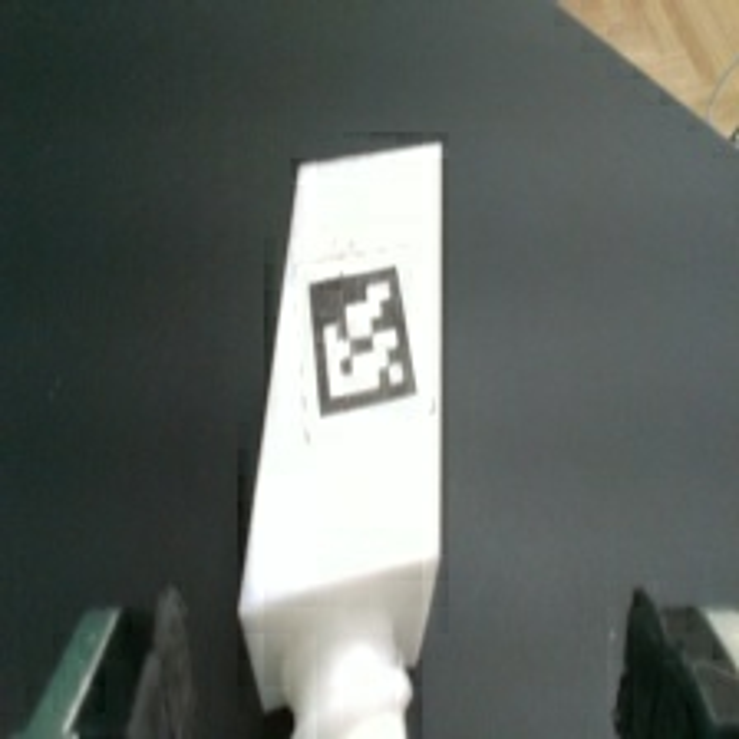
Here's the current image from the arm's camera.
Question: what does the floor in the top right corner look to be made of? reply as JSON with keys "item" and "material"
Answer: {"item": "floor", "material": "wood"}

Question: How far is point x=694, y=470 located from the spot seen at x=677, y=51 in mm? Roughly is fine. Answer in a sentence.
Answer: Measured in 3D, the distance from point x=694, y=470 to the spot seen at x=677, y=51 is 1589 millimeters.

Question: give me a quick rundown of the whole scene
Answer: A white block-shaped object with a square black-and-white marker on top lies on a dark surface, with a rounded white part at its near end. Two gripper fingers show at the bottom left and right, on either side of it. A bit of wooden floor is visible in the top right corner.

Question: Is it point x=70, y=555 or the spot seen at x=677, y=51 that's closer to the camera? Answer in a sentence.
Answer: Weighing point x=70, y=555 against the spot seen at x=677, y=51 for camera distance, the nearer is point x=70, y=555.

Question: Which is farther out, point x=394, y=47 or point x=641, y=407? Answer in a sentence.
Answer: Between point x=394, y=47 and point x=641, y=407, the object deeper in the scene is point x=394, y=47.

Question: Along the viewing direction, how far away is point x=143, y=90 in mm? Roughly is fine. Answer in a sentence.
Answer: The z-distance from the camera to point x=143, y=90 is 183 millimeters.

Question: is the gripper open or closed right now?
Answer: Open, jaws wide apart

